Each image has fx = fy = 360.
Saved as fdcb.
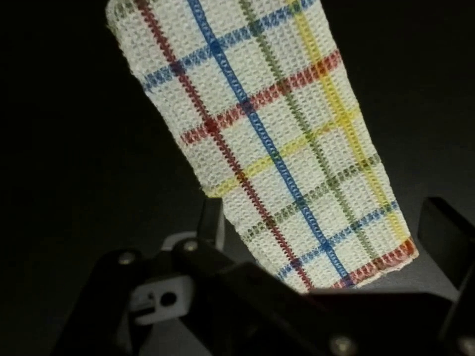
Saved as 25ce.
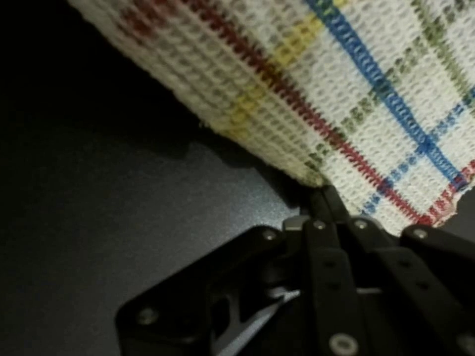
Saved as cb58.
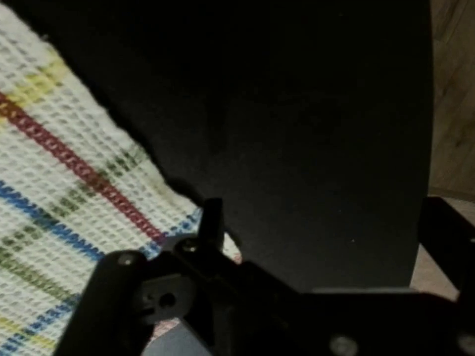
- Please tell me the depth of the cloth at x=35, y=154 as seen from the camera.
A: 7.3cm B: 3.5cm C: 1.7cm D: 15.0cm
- D: 15.0cm
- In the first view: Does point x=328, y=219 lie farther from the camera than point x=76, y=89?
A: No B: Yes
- B: Yes
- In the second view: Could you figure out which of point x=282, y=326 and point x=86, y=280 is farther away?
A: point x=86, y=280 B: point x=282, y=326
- A: point x=86, y=280
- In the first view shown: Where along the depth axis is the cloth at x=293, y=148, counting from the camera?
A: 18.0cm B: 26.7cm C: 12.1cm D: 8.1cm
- B: 26.7cm
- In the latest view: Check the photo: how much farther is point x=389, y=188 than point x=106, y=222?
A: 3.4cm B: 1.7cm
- A: 3.4cm
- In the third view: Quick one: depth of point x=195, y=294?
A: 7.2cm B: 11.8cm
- B: 11.8cm
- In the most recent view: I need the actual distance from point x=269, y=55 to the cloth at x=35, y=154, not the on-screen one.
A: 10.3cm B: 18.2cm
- A: 10.3cm
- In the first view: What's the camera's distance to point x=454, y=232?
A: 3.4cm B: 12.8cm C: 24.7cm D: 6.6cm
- B: 12.8cm
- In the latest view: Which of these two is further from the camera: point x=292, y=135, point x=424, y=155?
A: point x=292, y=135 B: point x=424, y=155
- B: point x=424, y=155
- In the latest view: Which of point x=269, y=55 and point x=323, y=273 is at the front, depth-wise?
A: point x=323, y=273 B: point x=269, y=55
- B: point x=269, y=55
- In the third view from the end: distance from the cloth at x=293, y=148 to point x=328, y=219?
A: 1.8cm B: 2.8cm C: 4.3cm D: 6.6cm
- D: 6.6cm
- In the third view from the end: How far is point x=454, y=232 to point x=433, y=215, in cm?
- 1.6cm
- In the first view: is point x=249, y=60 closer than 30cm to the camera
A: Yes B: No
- A: Yes
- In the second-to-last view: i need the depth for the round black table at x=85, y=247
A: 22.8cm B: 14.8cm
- B: 14.8cm
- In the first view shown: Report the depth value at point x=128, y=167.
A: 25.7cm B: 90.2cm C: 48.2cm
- A: 25.7cm
